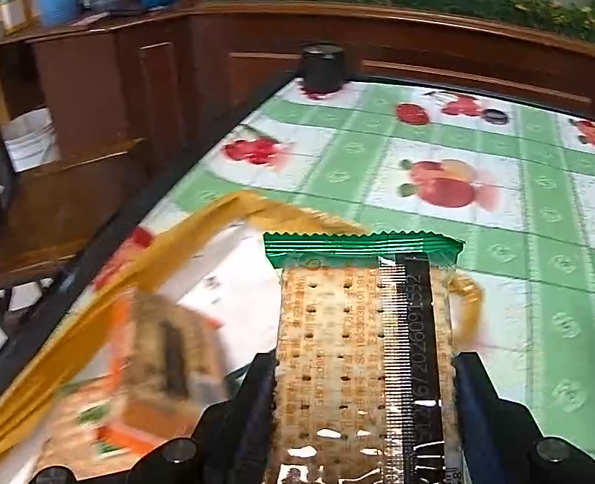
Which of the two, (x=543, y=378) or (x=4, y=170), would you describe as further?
(x=4, y=170)

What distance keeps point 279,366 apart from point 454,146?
413mm

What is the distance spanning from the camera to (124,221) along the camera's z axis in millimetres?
356

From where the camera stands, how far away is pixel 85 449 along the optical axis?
0.18 metres

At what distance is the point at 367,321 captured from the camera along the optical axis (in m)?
0.11

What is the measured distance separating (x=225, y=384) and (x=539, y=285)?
22.8 cm

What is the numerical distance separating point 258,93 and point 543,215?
0.37 meters

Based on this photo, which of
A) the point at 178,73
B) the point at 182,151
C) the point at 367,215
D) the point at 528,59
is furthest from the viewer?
the point at 178,73

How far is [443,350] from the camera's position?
0.10 meters

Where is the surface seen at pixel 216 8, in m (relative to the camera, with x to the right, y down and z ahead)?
(-0.264, -0.695, 1.217)

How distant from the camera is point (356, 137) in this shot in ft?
1.56

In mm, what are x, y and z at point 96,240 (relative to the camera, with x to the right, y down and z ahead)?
(-163, -2, 341)

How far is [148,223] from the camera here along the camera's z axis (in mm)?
347

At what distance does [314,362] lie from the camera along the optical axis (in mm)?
108

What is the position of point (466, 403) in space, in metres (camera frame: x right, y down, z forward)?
(0.037, 0.037, 0.092)

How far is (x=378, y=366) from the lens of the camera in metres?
0.10

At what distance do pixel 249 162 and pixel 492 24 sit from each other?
95.5 centimetres

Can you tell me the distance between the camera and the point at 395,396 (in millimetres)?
99

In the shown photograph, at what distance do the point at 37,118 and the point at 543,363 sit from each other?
1947 mm

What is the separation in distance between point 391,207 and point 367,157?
0.279 ft

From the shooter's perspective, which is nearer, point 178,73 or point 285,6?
point 285,6

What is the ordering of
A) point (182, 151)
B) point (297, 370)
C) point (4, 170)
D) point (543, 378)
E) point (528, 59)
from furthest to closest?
point (528, 59)
point (4, 170)
point (182, 151)
point (543, 378)
point (297, 370)
